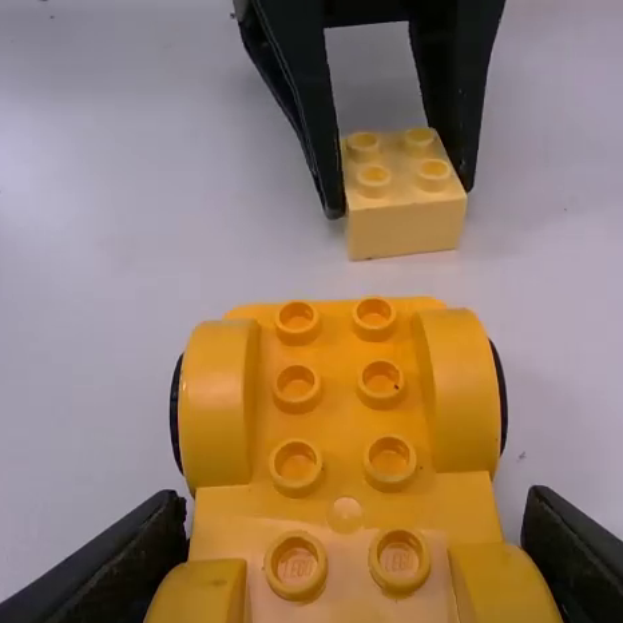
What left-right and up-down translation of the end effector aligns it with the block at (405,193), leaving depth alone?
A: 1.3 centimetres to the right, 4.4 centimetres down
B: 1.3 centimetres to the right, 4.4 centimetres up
B
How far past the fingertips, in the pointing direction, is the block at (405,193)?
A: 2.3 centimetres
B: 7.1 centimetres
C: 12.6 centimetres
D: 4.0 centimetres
B
